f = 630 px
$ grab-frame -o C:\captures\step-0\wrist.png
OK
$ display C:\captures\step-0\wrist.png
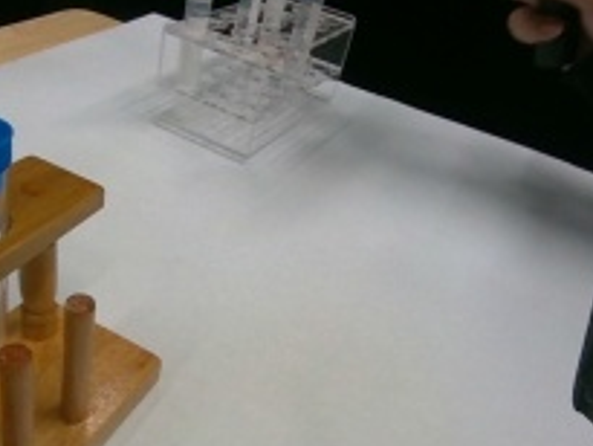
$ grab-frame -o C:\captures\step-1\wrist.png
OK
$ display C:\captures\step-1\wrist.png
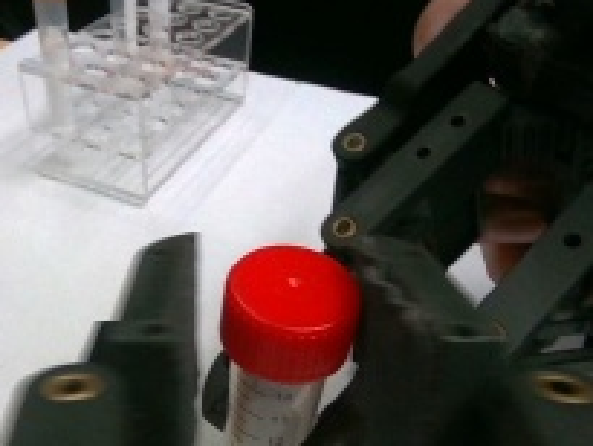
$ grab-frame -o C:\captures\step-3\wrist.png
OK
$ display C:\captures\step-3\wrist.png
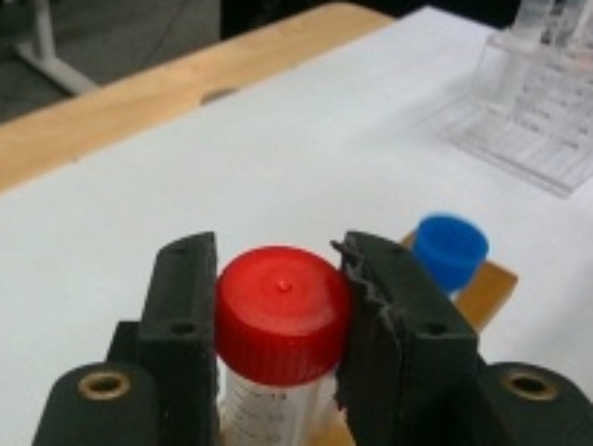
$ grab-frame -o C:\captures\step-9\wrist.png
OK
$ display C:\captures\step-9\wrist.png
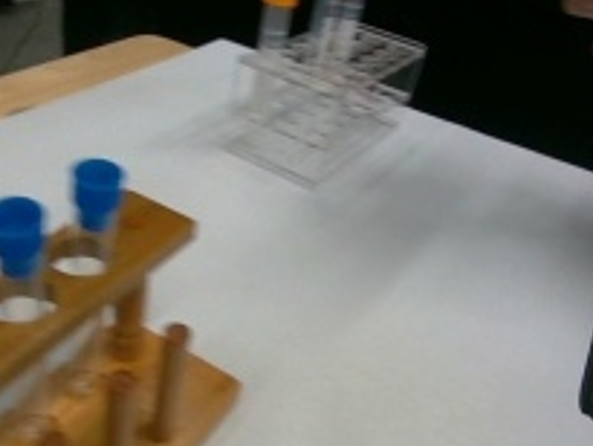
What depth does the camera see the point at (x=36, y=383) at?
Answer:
That's 216 mm.
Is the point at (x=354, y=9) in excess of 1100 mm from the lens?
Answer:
No.
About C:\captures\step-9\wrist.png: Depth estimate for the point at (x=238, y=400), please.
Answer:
The camera is 281 mm from the point at (x=238, y=400).
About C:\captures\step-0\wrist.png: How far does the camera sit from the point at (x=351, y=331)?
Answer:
Estimated at 322 mm.
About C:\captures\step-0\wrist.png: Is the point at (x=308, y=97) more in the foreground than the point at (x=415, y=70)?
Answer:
Yes.
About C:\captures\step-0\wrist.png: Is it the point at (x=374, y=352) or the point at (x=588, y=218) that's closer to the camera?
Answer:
The point at (x=374, y=352) is in front.
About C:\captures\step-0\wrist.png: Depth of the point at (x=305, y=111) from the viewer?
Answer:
Somewhere near 535 mm.
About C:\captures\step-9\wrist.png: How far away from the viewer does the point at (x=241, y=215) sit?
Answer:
Around 409 mm.
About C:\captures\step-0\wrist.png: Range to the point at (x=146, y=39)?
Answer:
Depth: 593 mm.
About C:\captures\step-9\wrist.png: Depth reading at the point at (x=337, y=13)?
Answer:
Estimated at 533 mm.
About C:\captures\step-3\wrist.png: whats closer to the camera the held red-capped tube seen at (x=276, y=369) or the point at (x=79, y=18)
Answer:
The closer one is the held red-capped tube seen at (x=276, y=369).
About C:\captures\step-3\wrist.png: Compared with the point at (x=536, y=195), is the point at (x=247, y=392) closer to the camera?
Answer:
Yes.
